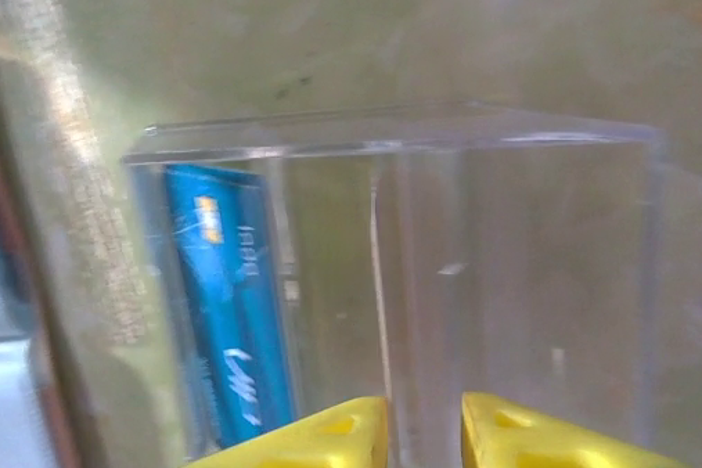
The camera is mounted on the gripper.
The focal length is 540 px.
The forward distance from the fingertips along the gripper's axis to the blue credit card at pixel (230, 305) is 4 centimeters.
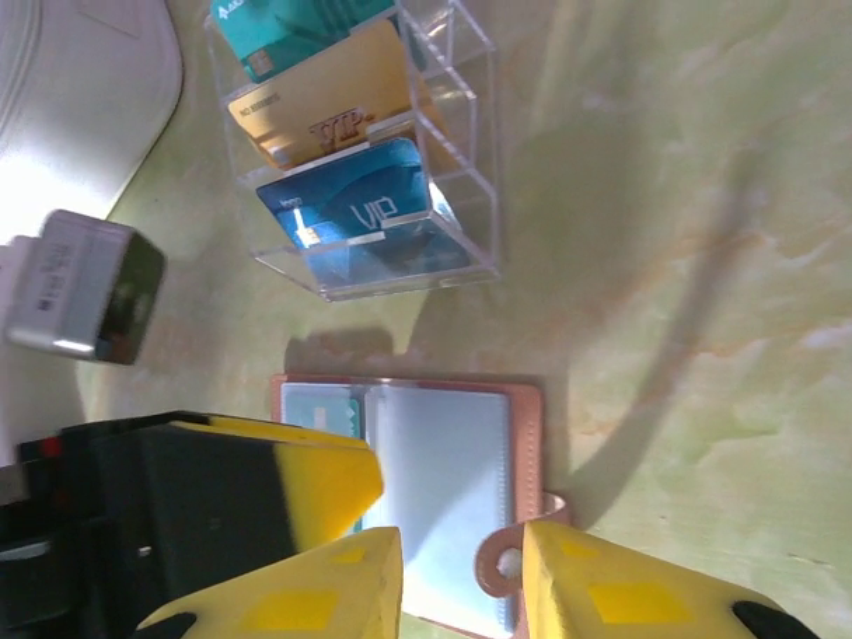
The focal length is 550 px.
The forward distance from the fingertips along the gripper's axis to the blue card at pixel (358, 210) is 15 centimeters.
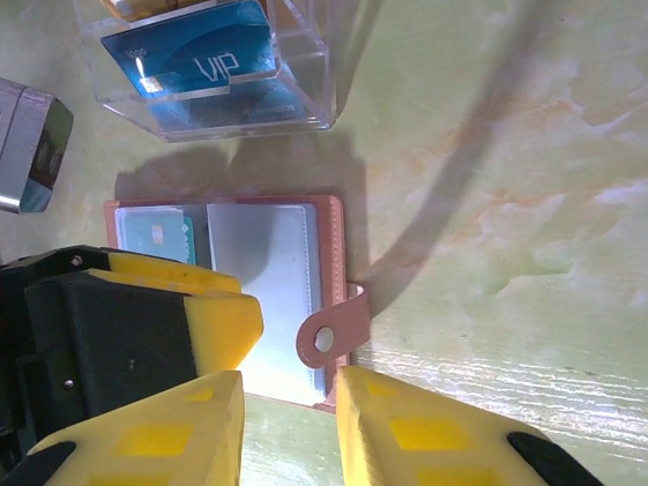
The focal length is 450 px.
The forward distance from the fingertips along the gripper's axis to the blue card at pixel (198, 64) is 14 centimeters.
